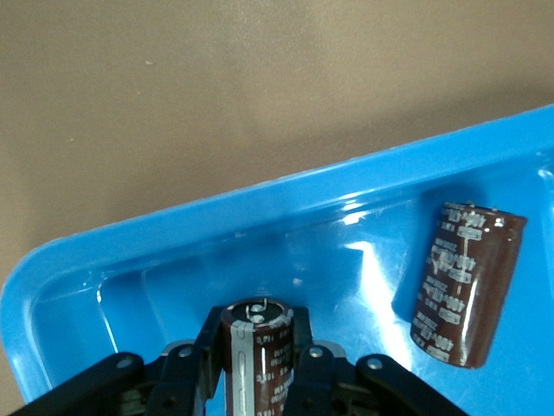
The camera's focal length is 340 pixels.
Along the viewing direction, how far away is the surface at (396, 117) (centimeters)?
14.3
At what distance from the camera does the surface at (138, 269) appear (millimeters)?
154
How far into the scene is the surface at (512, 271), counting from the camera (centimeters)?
12.5
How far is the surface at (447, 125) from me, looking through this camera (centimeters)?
14.3
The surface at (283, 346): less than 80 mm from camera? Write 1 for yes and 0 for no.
0
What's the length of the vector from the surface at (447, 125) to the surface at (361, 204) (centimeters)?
5.0
